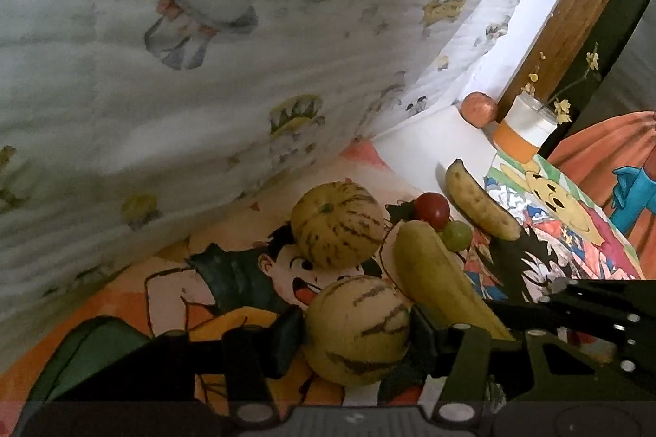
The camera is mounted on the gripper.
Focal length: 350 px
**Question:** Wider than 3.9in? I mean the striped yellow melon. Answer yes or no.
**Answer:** no

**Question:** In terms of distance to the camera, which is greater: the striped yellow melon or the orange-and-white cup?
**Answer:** the orange-and-white cup

